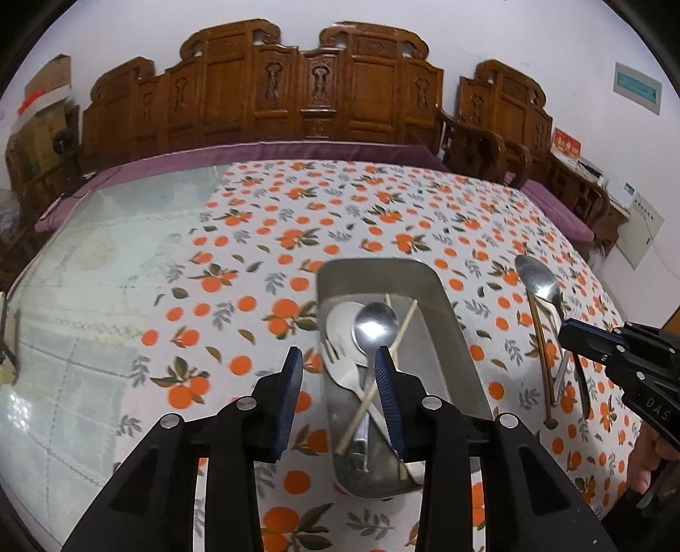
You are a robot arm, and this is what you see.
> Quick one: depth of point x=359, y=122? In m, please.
approx. 1.039 m
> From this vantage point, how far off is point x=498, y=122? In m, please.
approx. 1.020 m
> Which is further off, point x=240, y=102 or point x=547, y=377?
point x=240, y=102
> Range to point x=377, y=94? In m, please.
approx. 0.965 m
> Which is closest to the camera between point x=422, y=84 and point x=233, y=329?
point x=233, y=329
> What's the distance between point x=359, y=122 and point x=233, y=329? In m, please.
approx. 1.155 m
